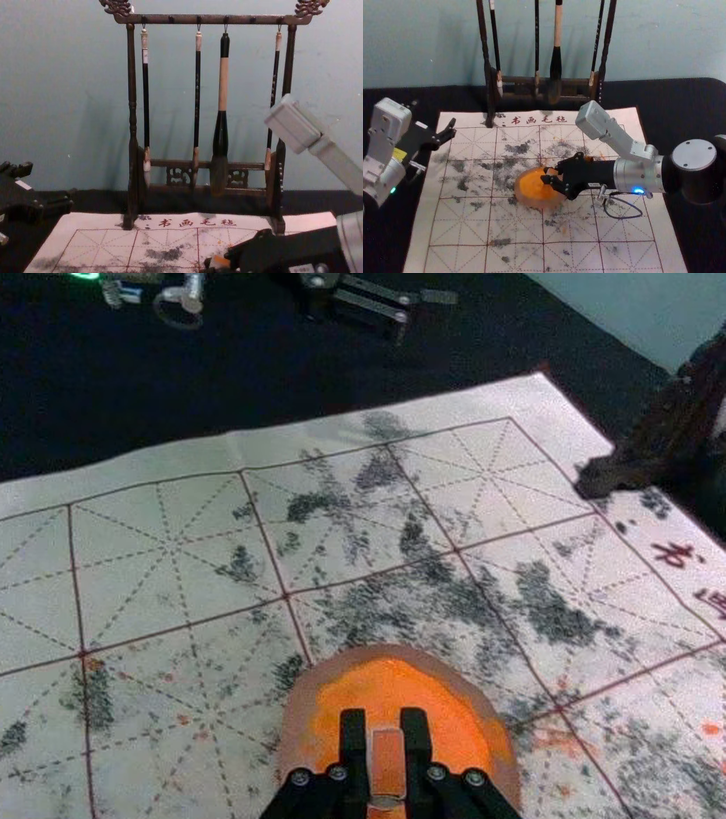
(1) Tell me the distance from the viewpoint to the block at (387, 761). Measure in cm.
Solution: 14.2 centimetres.
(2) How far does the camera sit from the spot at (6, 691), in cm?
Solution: 23.8 centimetres.
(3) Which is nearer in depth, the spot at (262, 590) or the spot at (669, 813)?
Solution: The spot at (669, 813).
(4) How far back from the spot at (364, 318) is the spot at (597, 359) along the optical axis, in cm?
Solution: 18.9 centimetres.
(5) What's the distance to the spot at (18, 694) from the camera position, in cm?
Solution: 23.8 centimetres.
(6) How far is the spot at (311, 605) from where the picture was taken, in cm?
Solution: 27.7 centimetres.
